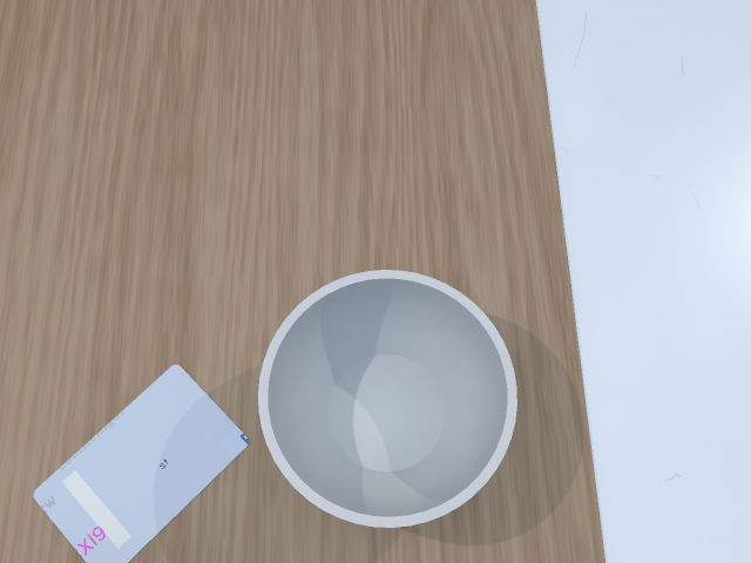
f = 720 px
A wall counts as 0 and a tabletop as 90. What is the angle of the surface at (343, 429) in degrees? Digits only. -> 90
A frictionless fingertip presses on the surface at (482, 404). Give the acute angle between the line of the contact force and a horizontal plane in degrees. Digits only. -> 25
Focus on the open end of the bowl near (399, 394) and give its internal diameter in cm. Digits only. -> 9.5
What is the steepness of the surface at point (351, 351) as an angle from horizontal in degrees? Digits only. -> 48
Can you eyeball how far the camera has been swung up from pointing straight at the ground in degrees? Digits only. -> 20
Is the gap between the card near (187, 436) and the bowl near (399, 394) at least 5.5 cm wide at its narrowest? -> no
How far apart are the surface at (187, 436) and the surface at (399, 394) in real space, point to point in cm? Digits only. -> 10.1
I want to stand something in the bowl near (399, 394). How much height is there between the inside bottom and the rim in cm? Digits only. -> 5.0
